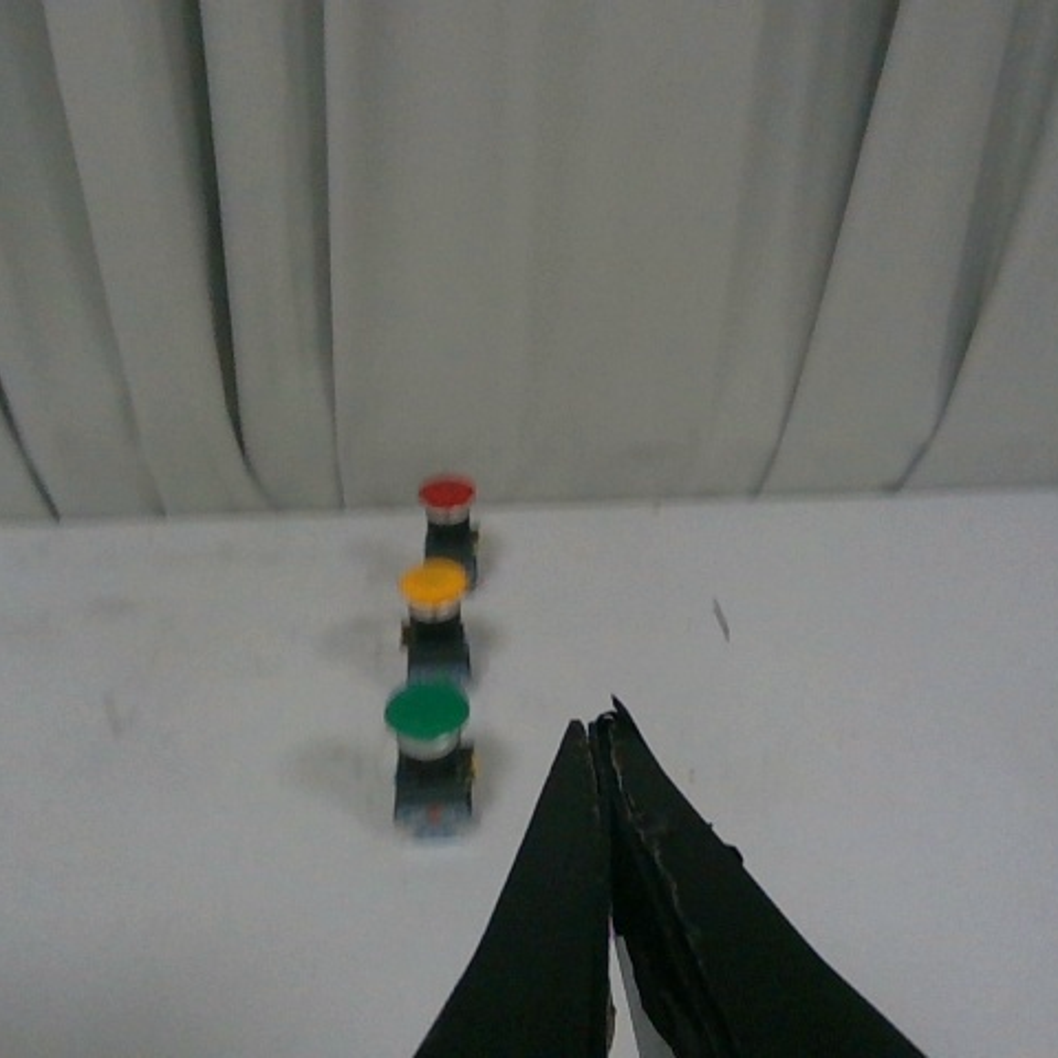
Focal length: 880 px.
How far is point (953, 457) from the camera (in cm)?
68.2
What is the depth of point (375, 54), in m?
0.509
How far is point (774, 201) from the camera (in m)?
0.565
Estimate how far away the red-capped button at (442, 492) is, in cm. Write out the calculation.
Actual span ≈ 3.6 cm
Opposite edges: (419, 492), (474, 492)
Apparent span = 474 − 419 = 55 px
Depth = focal length × actual span ÷ apparent span = 880 × 3.6 ÷ 55 = 57.6 cm
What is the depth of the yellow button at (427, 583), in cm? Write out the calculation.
Actual span ≈ 3.6 cm
Opposite edges: (400, 583), (466, 583)
Apparent span = 466 − 400 = 66 px
Depth = focal length × actual span ÷ apparent span = 880 × 3.6 ÷ 66 = 48.0 cm
